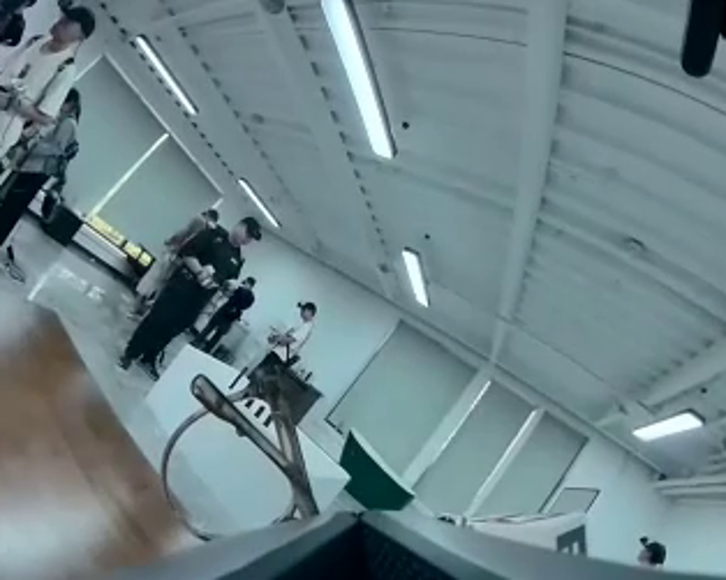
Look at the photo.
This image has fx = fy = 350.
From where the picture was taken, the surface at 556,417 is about 3.95 meters away.
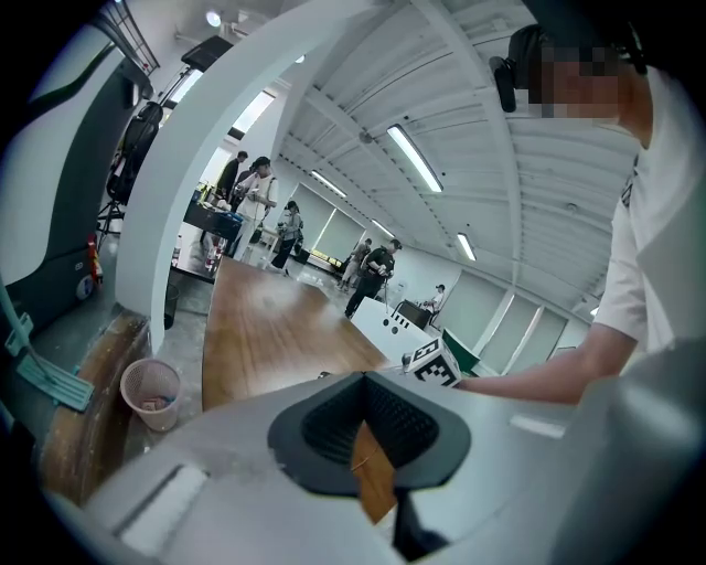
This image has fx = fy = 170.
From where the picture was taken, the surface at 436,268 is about 4.51 meters away.
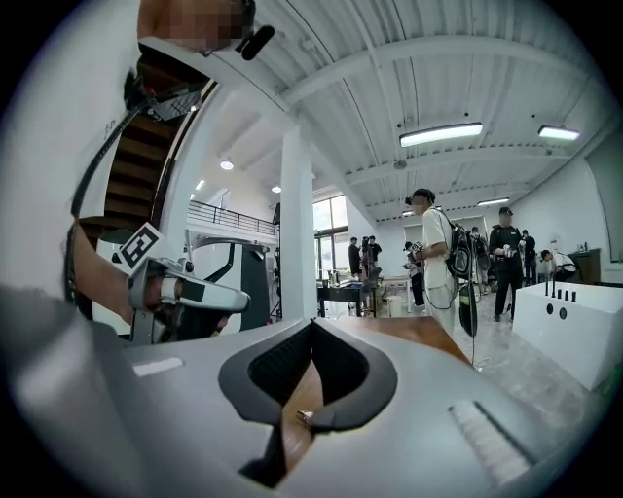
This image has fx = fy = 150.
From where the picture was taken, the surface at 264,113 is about 1.18 meters away.
